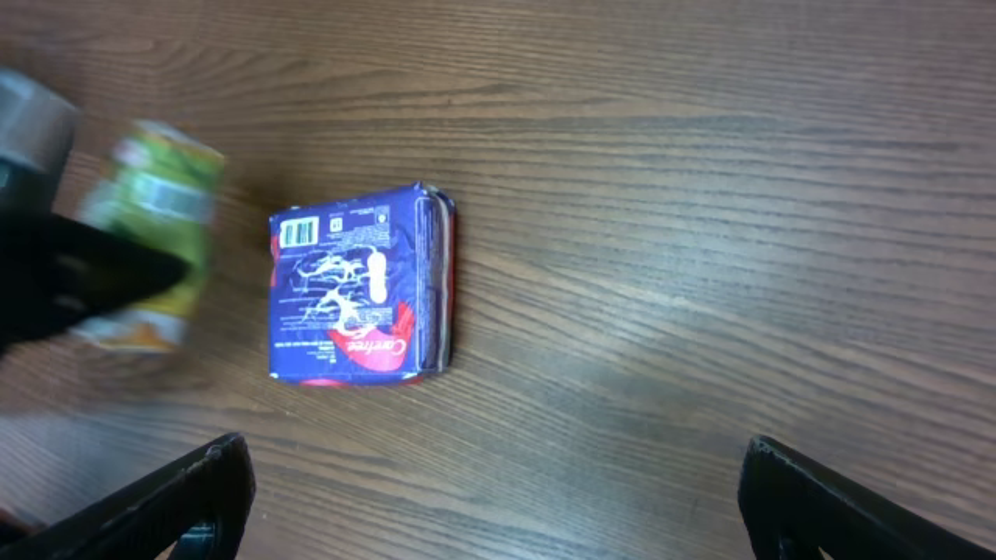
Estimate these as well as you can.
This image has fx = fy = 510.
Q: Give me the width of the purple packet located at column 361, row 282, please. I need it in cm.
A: 12.4 cm.
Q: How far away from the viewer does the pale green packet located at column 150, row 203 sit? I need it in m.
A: 0.290 m.
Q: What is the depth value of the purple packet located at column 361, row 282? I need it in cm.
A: 31.9 cm.
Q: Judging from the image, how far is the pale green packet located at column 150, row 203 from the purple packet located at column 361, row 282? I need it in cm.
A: 12.8 cm.
